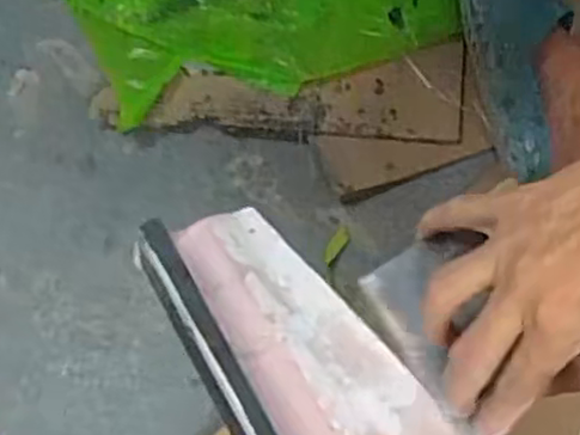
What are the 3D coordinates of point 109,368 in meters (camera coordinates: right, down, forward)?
(-0.136, 0.116, 0.652)

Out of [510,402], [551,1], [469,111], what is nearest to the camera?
[510,402]

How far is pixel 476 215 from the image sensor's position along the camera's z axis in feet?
1.185

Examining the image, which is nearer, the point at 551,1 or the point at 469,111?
the point at 551,1

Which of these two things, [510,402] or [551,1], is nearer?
[510,402]

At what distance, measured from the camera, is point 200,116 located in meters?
0.730

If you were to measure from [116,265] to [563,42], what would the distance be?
40.8cm

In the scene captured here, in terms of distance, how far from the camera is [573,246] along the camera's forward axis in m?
0.315

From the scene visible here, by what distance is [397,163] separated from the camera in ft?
2.277

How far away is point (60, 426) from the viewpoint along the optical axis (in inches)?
24.90

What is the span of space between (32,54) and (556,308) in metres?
0.630

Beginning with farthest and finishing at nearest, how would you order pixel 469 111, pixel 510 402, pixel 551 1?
pixel 469 111 > pixel 551 1 > pixel 510 402

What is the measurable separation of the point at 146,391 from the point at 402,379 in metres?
0.297

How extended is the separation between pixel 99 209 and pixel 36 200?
57 mm

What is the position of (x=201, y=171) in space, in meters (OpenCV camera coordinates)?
(-0.075, -0.041, 0.715)

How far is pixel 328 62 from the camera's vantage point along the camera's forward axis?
728 millimetres

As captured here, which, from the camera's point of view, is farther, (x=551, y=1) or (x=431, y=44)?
(x=431, y=44)

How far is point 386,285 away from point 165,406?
0.933ft

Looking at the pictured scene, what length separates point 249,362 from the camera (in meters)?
0.388

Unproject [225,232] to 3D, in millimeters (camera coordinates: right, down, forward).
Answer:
(-32, 7, 424)

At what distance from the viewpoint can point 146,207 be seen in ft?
2.317

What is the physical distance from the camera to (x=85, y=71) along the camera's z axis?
78.5 centimetres

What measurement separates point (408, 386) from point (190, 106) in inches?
16.01
